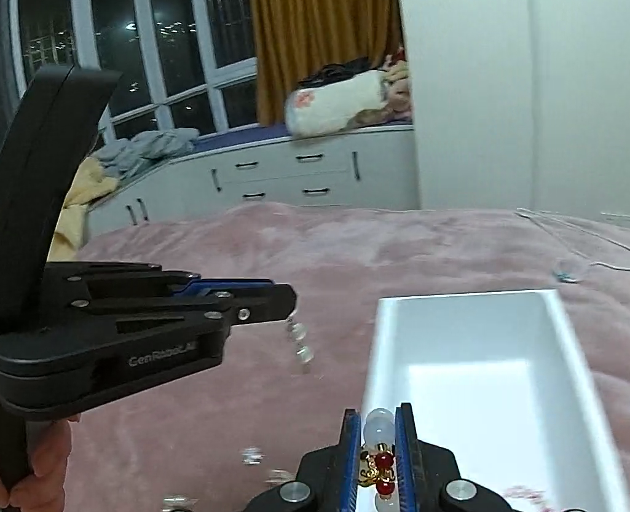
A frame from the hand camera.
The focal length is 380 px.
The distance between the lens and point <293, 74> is 77.9 inches.
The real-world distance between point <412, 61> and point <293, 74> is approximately 43.6 inches.
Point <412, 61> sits 41.1 inches from the camera.
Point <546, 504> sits 8.8 inches from the camera.
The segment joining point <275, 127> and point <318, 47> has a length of 20.8 inches.
